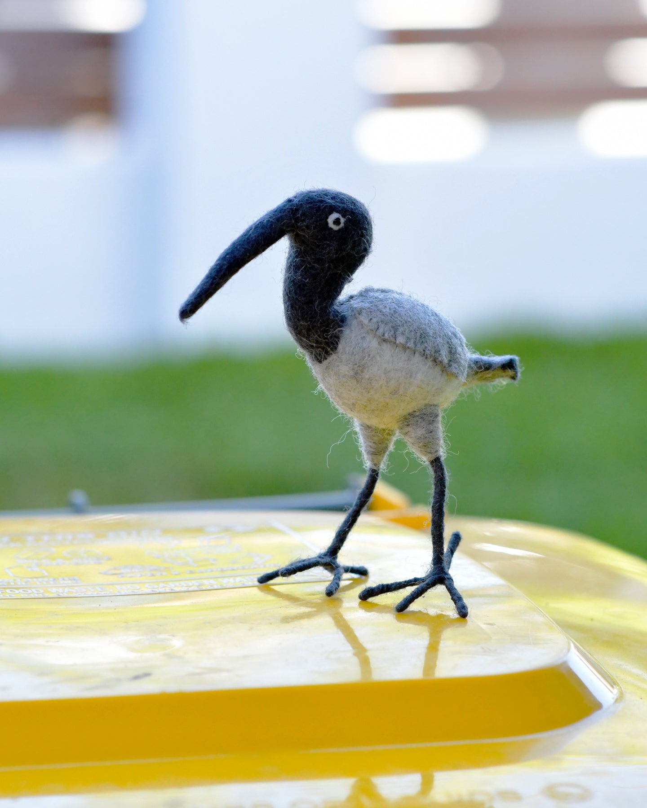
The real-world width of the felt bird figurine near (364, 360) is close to 10.5 cm.
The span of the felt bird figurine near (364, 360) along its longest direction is 17.5 cm.
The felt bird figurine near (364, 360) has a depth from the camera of 55.9 cm.
